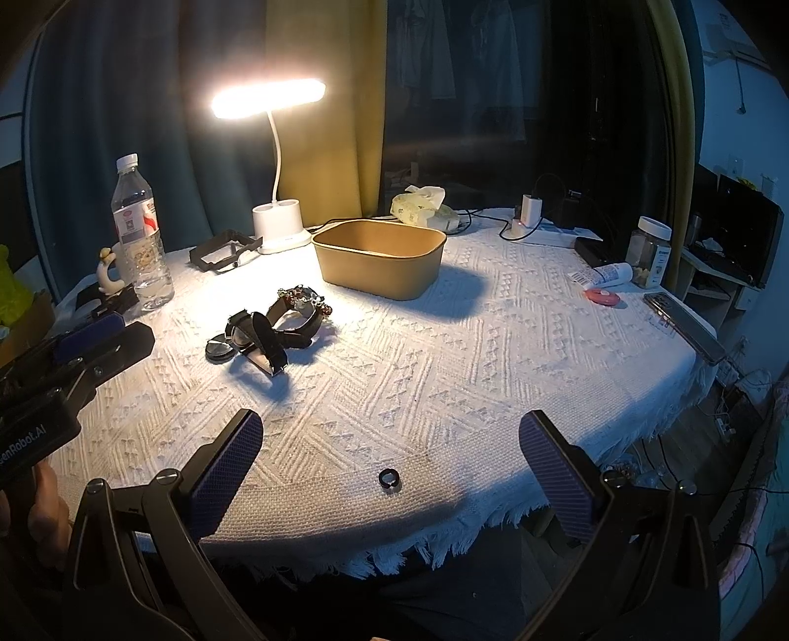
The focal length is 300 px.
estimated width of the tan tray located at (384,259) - 15 cm
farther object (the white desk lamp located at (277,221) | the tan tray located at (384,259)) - the white desk lamp
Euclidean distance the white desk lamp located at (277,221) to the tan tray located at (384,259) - 30 cm
